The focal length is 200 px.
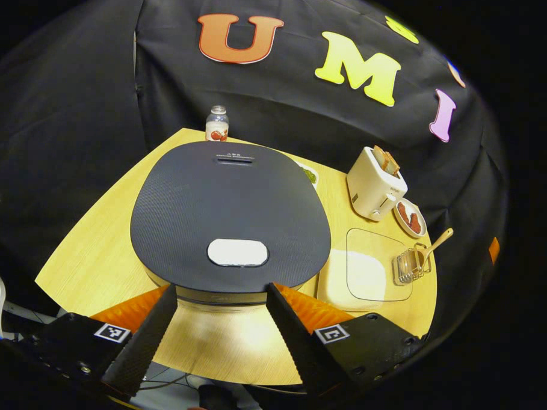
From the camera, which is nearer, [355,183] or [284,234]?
[284,234]

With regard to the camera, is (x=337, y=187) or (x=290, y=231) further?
(x=337, y=187)

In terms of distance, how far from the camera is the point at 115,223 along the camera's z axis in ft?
0.941

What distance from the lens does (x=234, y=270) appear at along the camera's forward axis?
13.6 centimetres

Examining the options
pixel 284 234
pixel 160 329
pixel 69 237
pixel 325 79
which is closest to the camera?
pixel 160 329

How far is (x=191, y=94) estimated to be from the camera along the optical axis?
57.7 centimetres

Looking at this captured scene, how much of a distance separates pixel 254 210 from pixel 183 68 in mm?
734

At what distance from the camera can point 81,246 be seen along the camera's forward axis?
0.714ft

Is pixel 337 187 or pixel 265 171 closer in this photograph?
pixel 265 171

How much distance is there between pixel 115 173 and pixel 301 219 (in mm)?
855

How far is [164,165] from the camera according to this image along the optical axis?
0.190 meters

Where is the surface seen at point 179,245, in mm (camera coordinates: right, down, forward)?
(-73, 37, 136)

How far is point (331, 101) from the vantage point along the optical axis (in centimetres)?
58.7

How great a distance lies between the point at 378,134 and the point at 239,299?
0.799 metres

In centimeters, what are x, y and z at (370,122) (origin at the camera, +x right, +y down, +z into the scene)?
(40.2, -35.3, 61.8)

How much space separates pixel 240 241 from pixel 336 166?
71.4cm

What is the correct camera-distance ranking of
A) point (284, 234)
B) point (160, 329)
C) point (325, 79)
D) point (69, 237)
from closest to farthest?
point (160, 329), point (284, 234), point (69, 237), point (325, 79)

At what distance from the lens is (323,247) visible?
0.571 feet

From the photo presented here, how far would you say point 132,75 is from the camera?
435mm

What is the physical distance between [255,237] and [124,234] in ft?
0.953

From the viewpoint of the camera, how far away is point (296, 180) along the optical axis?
0.231m

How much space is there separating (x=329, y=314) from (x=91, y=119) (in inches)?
33.50

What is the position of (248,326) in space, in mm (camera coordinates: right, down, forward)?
(-26, 211, 237)
